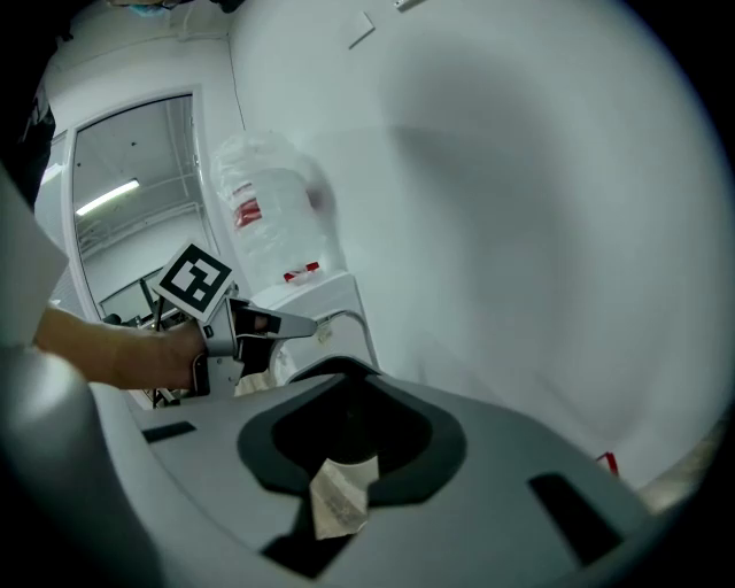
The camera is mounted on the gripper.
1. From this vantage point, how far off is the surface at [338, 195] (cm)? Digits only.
43.0
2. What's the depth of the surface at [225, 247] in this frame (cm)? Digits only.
81.3
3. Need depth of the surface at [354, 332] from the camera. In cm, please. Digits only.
56.0
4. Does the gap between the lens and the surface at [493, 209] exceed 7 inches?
Yep
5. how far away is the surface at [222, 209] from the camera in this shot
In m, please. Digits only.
0.760
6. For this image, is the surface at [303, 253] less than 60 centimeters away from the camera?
Yep
